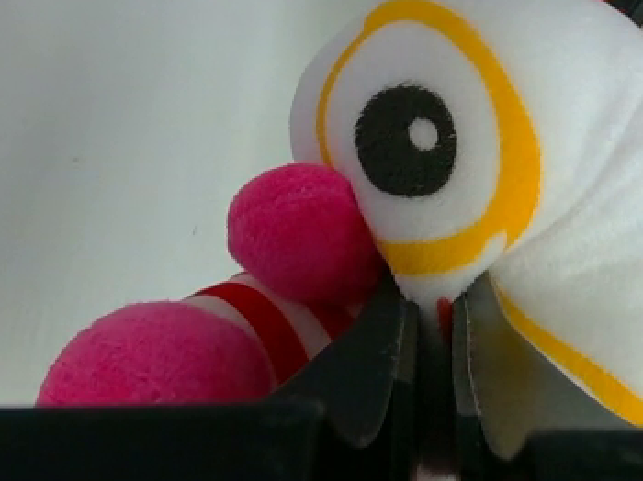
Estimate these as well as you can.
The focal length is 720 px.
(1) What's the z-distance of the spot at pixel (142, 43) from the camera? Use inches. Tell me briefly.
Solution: The depth of the spot at pixel (142, 43) is 19.0 inches.
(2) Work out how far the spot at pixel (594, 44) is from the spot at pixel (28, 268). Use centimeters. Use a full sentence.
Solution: The Euclidean distance from the spot at pixel (594, 44) to the spot at pixel (28, 268) measures 39.7 centimeters.
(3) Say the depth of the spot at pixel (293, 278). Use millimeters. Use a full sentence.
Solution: Seen from the camera, the spot at pixel (293, 278) lies at a depth of 128 millimeters.
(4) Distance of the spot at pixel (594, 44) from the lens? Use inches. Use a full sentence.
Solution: The range from the camera to the spot at pixel (594, 44) is 4.9 inches.
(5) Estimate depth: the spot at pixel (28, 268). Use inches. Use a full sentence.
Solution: From where the picture was taken, the spot at pixel (28, 268) is about 17.7 inches away.
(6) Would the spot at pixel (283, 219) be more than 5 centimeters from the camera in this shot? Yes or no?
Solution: Yes.
